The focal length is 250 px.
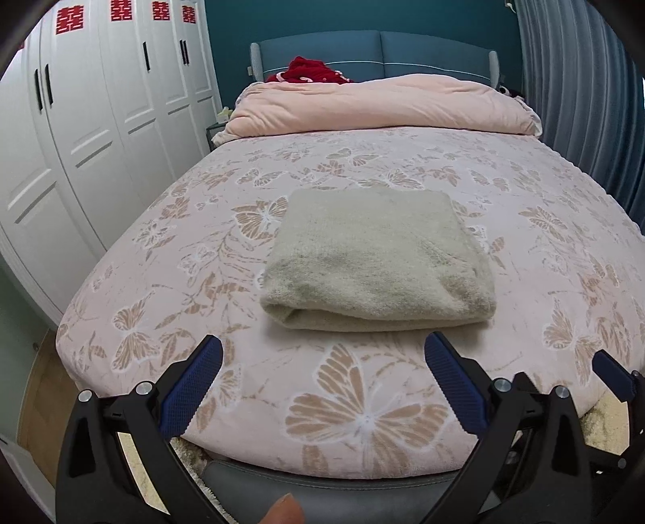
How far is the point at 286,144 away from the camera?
814mm

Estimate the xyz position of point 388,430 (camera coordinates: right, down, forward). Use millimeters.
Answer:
(59, 152, 180)

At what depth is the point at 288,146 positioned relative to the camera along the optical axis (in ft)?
2.578

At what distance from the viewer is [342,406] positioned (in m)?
0.200

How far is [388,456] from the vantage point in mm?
166

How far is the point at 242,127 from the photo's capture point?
3.066 feet

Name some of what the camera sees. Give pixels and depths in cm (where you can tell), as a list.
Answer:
- blue headboard (379, 50)
- folded garment (377, 262): 24.3 cm
- bed (161, 282): 33.6 cm
- pink duvet (383, 105): 87.7 cm

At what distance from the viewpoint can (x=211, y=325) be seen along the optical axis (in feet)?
0.896

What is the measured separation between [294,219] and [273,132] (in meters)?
0.827

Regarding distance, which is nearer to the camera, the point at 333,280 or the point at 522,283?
the point at 333,280

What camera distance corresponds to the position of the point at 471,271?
0.213 m

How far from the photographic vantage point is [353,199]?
0.340 metres

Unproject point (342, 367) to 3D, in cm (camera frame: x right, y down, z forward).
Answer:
(2.0, 10.4, 22.8)

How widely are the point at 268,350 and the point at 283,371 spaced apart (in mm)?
30

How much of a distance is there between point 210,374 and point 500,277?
35.8 cm

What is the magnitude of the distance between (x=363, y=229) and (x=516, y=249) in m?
0.281

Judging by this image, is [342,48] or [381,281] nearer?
[381,281]

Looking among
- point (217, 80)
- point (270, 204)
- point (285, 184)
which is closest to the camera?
point (270, 204)
